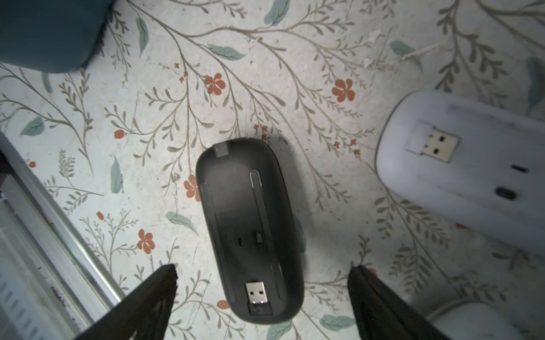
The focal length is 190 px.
Operator: What's the distance between the gripper's fingertips and the black mouse at (x=250, y=230)? In inches, please. Digits only.
Robot: 0.9
Operator: How far do the fingertips need to slide left or right to match up with the white mouse at (x=460, y=182)? In inches, please. Digits only. Positive means right.
Robot: 3.6
Operator: What advance is still needed to bring the fingertips level with the white mouse at (x=460, y=182)? In inches, please. Digits only.
Robot: 0.6
